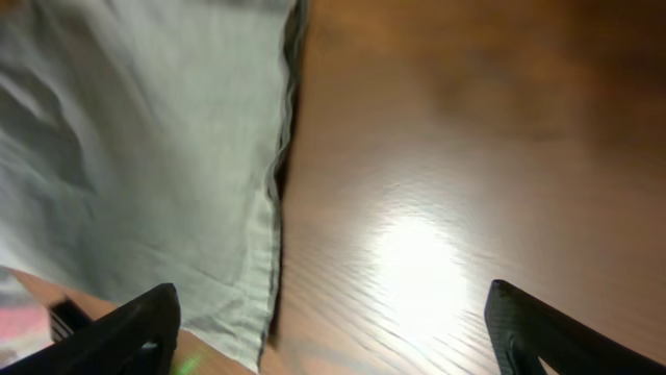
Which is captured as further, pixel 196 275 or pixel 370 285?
pixel 196 275

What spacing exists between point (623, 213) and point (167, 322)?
171mm

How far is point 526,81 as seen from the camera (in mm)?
142

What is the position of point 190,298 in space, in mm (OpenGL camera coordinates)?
(-124, -101, -300)

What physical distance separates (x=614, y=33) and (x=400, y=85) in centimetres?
8.4

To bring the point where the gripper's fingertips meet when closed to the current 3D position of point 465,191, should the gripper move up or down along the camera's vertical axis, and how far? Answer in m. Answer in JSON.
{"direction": "up", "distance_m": 0.032}

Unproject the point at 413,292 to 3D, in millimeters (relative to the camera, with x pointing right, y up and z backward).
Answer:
(47, -60, -190)

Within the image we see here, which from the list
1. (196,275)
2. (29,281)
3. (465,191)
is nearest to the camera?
(465,191)

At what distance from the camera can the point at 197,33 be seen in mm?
227

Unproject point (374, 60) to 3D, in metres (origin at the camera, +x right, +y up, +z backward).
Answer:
(0.023, 0.064, -0.173)

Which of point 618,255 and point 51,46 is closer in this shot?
point 618,255

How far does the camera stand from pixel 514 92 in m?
0.145

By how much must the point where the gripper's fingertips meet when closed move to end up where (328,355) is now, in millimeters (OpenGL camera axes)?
(-1, -83, -138)

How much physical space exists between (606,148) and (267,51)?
0.175 meters

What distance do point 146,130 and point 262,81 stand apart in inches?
5.32

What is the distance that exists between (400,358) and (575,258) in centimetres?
11.3

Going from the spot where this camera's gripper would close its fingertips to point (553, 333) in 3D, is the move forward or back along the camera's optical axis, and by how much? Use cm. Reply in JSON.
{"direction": "back", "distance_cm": 2.7}

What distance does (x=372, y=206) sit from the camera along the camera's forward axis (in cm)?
19.2

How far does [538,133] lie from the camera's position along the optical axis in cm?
14.5

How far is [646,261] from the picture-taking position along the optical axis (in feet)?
0.443

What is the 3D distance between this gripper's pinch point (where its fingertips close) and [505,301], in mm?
46

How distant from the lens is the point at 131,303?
0.079 m

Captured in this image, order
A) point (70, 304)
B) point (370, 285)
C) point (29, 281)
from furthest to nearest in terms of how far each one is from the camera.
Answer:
point (29, 281) → point (70, 304) → point (370, 285)

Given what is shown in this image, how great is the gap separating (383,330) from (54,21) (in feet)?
1.293

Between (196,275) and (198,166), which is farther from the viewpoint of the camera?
(196,275)

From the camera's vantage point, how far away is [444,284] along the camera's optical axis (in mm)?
180

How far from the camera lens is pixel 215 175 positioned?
9.79 inches
